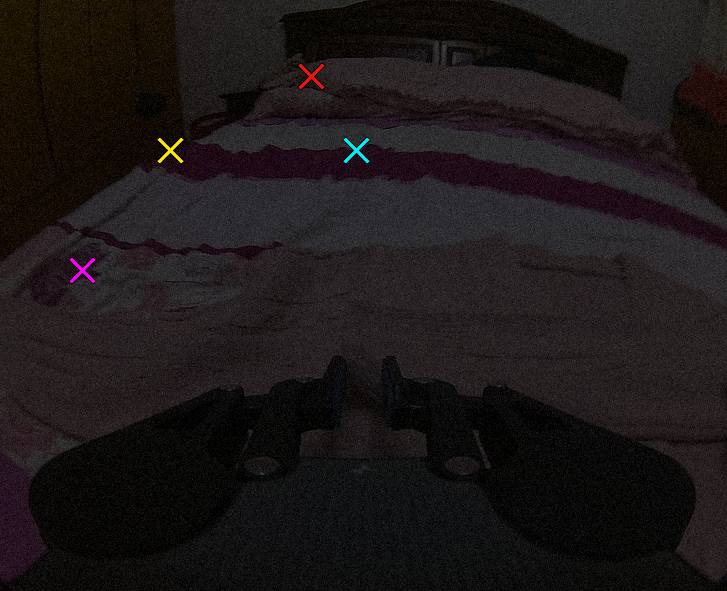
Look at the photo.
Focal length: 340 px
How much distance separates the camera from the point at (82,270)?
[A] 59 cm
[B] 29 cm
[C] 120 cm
[B]

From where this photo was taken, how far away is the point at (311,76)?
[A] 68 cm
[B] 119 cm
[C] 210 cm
[B]

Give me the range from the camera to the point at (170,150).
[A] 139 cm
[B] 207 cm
[B]

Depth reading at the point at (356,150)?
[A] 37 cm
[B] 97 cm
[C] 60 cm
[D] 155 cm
[C]

